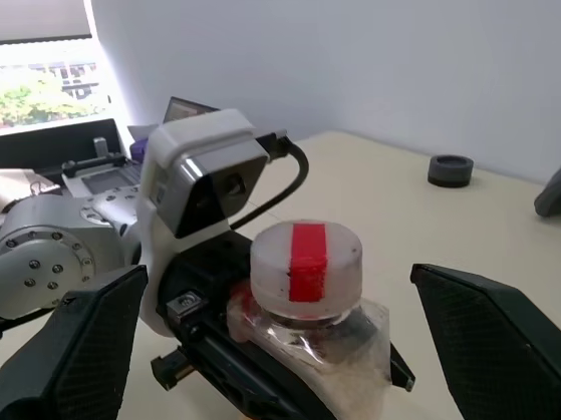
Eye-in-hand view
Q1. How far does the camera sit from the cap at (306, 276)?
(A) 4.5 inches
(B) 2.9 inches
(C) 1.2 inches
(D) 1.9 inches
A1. A

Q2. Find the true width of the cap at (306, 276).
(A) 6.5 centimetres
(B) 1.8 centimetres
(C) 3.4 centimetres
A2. C

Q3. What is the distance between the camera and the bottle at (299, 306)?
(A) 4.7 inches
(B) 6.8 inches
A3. A

